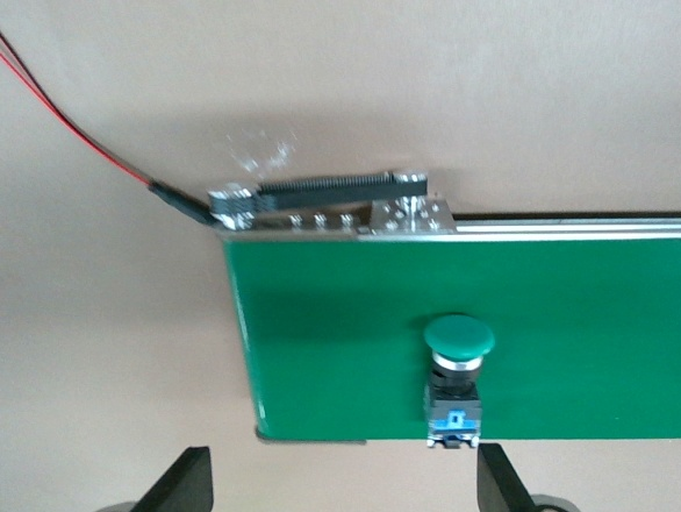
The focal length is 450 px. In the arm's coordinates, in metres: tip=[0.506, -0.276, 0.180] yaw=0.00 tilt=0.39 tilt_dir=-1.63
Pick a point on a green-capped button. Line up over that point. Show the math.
Green-capped button: at (458, 336)
Spot straight below the gripper: (361, 299)
Offset right in the image: about 0.056 m
Offset up in the image: about -0.018 m
Image right, in the arm's axes = (cos(yaw), sin(yaw)) = (cos(0.00), sin(0.00)) = (1.000, 0.000)
Image up, in the arm's axes = (-sin(yaw), cos(yaw)) = (0.000, 1.000)
Move = offset right * image right + offset up * image up = 0.056 * (1.000, 0.000) + (-0.018) * (0.000, 1.000) = (0.056, -0.018) m
Target = tip + move = (0.506, -0.276) + (0.056, -0.018) = (0.562, -0.294) m
Length of the move = sqrt(0.056^2 + (-0.018)^2) = 0.059 m
Lined up already (within 0.02 m)? 0.059 >= 0.02, so no
